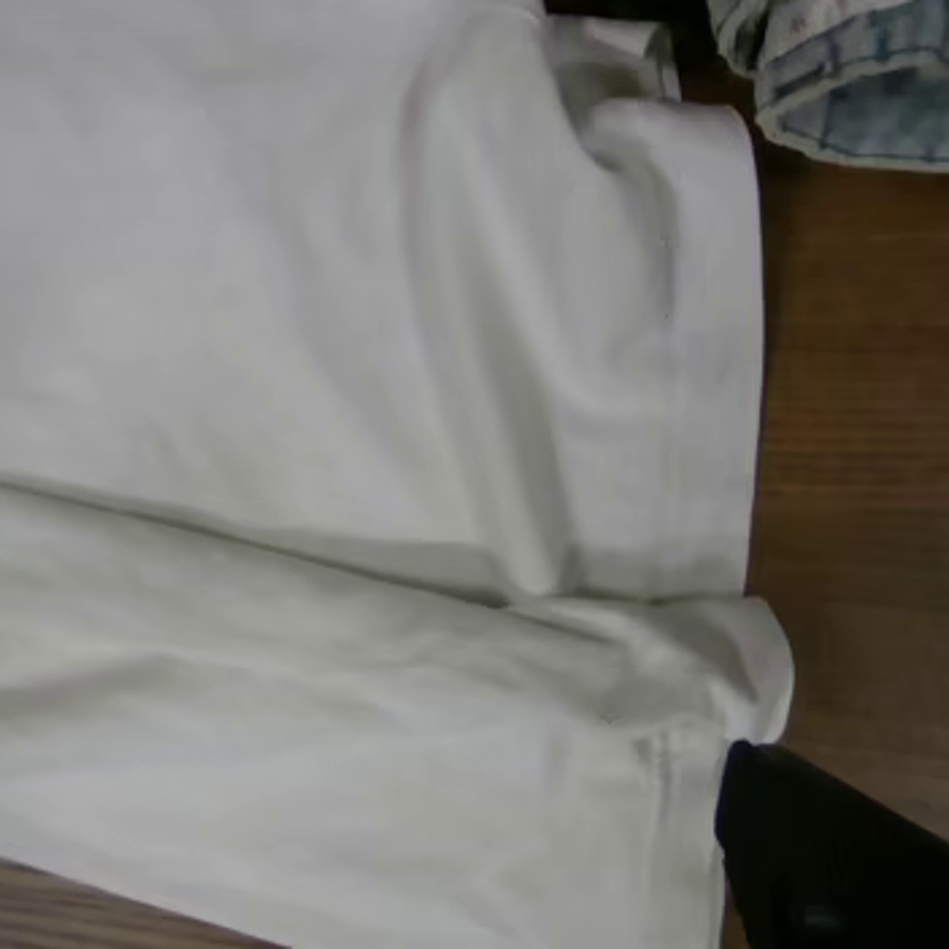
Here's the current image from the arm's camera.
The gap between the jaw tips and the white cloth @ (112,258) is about 9.3 inches.
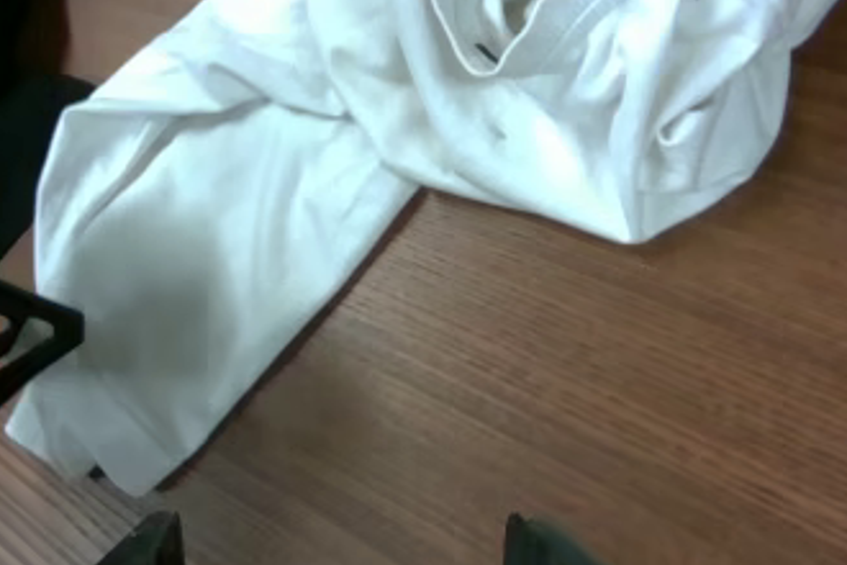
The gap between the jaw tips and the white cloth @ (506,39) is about 9.0 inches.
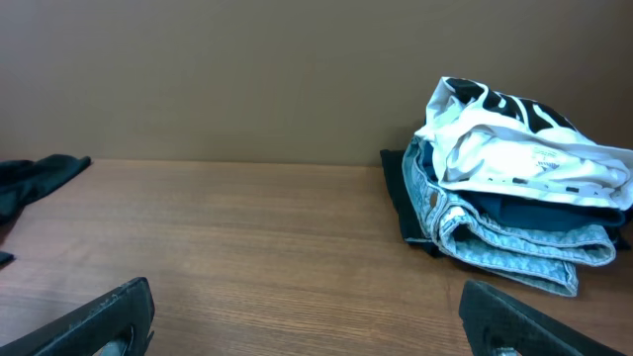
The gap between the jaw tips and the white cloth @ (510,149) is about 13.3 inches.
